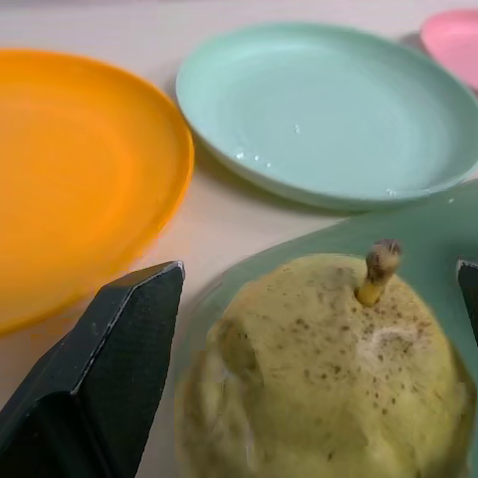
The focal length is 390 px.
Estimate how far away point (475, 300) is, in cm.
9.3
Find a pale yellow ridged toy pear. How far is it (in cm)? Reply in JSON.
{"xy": [329, 373], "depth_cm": 7.5}
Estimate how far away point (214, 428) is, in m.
0.079
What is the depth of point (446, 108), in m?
0.276
